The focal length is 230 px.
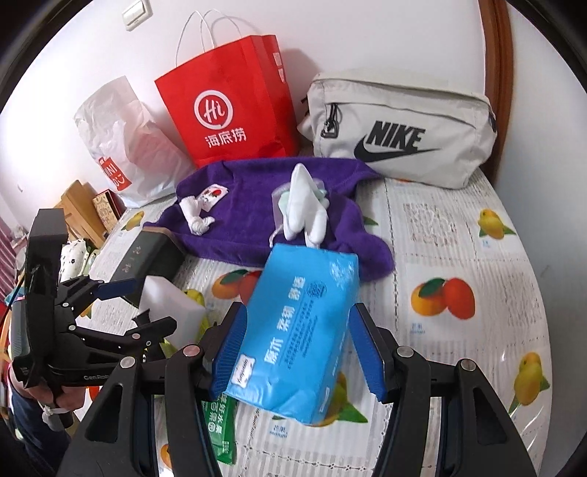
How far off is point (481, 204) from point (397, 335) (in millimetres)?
278

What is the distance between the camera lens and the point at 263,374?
15.2cm

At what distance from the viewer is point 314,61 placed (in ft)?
1.151

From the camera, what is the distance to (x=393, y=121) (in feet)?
0.944

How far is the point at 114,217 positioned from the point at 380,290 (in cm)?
100.7

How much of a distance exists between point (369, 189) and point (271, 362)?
29.9cm

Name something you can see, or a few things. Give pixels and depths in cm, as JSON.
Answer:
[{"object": "blue tissue pack", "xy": [297, 330], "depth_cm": 17.0}, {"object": "green packet", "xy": [220, 429], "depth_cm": 16.4}]

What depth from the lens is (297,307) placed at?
18.3 centimetres

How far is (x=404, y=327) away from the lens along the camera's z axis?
206 millimetres

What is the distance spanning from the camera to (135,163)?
36.3 centimetres

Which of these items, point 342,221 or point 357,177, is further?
point 357,177

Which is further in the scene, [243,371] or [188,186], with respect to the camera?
[188,186]

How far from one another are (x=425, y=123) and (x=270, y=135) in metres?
0.270

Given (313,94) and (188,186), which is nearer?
(313,94)

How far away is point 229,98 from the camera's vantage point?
0.321 meters

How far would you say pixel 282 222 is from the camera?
1.062ft

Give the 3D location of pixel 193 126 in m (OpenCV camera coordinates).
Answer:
(-0.215, -0.253, 0.378)

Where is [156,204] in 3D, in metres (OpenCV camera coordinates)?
(-0.356, -0.113, 0.477)
